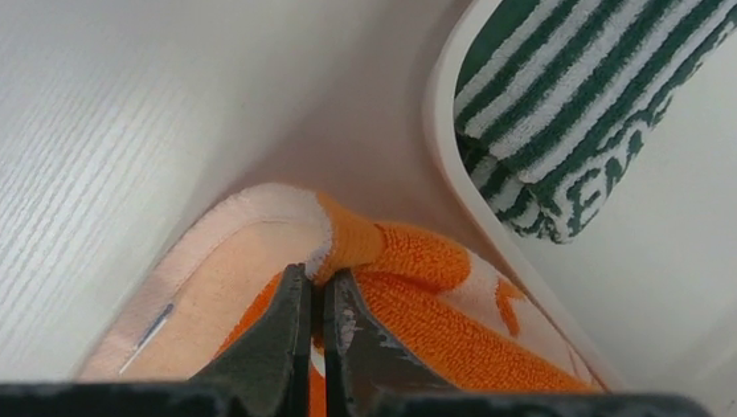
How far is pixel (x=275, y=45) beyond pixel (x=495, y=319) as seen from the camera? No need to be exact.
About 12 cm
camera to pixel (x=98, y=270) distance pls
No need to be exact.
About 29 cm
From the camera's point of view, is pixel (x=261, y=12) more than 18 cm away? (yes/no)
Yes
Is pixel (x=545, y=180) less than 40 cm away from where the picture was taken? (yes/no)
Yes
Estimate the distance between the camera and pixel (x=241, y=99). No need to be exact.
About 29 cm
Estimate the camera's range to pixel (x=297, y=1). No need to be exact.
About 29 cm
